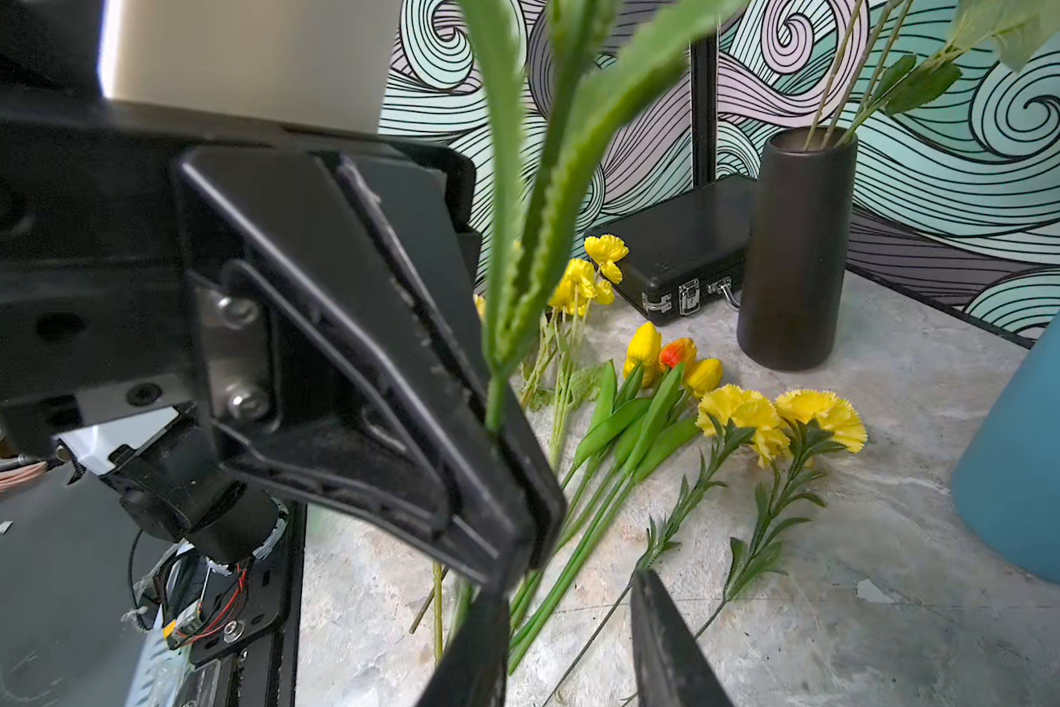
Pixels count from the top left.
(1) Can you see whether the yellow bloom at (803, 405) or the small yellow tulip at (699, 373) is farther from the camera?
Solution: small yellow tulip
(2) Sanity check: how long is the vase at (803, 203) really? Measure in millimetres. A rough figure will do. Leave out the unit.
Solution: 208
